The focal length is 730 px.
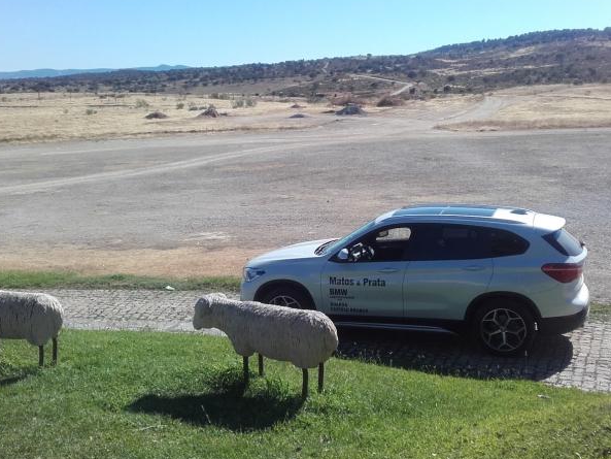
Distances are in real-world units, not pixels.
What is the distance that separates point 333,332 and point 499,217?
4.05 metres

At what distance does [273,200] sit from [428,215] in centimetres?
1484

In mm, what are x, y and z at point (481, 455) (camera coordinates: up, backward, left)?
(-1586, -5229, -1237)

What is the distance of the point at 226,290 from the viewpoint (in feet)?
44.5

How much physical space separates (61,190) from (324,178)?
10.5m

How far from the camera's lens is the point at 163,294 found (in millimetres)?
13659

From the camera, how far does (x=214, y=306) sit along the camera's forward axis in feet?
24.3

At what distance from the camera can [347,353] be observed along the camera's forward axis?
9.67m

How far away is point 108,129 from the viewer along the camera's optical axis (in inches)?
2224

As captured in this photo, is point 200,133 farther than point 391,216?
Yes

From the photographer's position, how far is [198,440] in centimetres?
588

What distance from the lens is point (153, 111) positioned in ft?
236

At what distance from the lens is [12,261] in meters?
17.4

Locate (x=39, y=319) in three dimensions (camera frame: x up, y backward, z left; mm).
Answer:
(-949, -7682, 2812)

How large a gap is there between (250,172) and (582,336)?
22.6 meters

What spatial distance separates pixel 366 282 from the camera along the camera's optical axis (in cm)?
995

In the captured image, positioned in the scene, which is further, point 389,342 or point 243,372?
point 389,342

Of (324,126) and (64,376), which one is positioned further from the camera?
(324,126)

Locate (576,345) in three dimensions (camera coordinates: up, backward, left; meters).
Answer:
(-1.54, -9.99, -3.63)

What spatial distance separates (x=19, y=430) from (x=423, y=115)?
58601 mm

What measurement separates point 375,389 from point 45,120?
209ft

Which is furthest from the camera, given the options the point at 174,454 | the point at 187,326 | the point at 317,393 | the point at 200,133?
the point at 200,133

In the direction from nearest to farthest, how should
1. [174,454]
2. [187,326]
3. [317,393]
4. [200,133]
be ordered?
[174,454] → [317,393] → [187,326] → [200,133]
